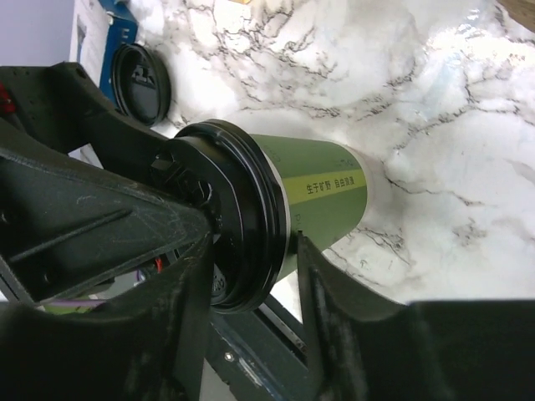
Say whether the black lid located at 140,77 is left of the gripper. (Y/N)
Y
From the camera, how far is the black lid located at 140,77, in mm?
The camera is 372 mm from the black lid located at 140,77.
